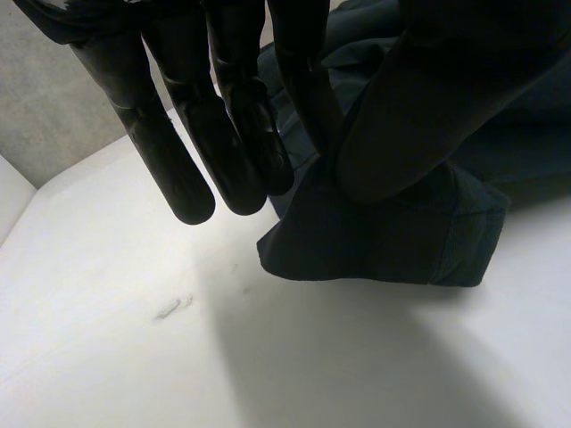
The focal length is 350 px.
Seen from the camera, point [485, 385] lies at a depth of 0.117 m.
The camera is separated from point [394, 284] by 0.162 m.
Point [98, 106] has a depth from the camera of 0.652 m.
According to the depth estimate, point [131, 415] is 0.166 m from the camera.
